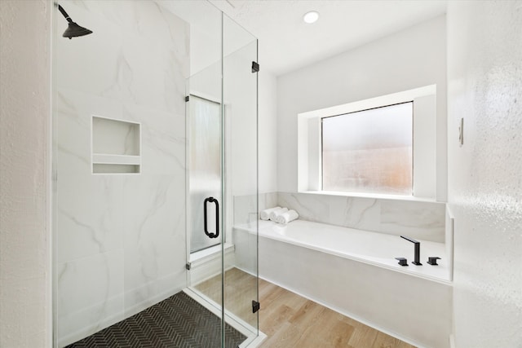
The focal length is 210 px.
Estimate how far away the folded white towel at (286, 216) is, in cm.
273.3
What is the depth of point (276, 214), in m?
2.795
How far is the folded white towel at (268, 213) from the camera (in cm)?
283.2
